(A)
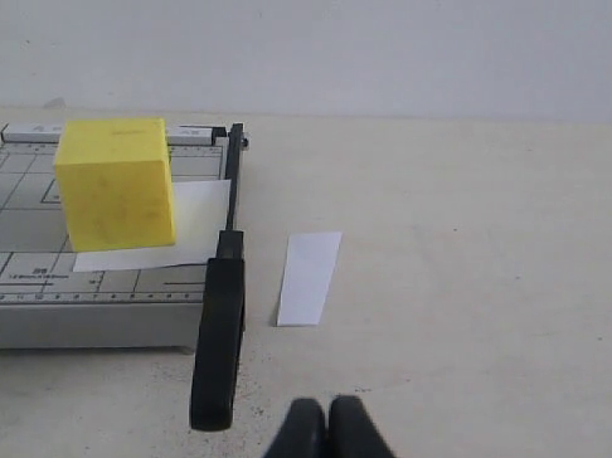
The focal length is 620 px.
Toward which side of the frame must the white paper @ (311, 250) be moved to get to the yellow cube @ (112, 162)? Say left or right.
Left
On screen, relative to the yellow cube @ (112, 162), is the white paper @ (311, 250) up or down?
Down
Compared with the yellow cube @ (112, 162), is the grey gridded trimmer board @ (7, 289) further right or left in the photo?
Left
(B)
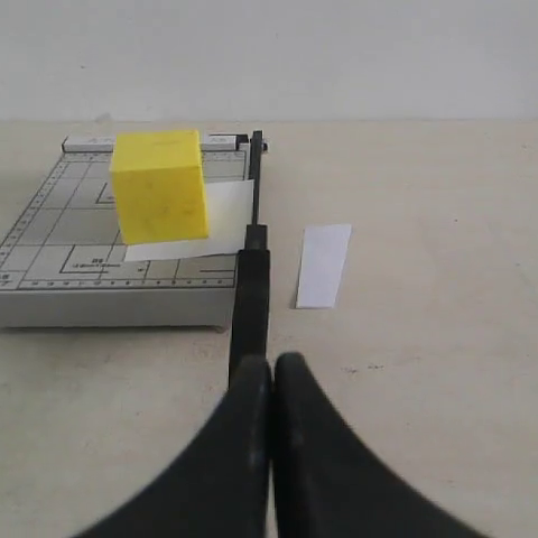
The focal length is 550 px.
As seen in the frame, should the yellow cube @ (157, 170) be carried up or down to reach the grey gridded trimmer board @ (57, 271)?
Down
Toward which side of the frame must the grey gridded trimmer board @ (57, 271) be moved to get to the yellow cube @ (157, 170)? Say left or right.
Right
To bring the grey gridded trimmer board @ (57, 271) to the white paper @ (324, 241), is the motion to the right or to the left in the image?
Right
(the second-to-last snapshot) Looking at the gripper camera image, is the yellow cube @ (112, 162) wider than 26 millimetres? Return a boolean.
True
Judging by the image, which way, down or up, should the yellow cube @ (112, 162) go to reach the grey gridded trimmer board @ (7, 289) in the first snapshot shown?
Down
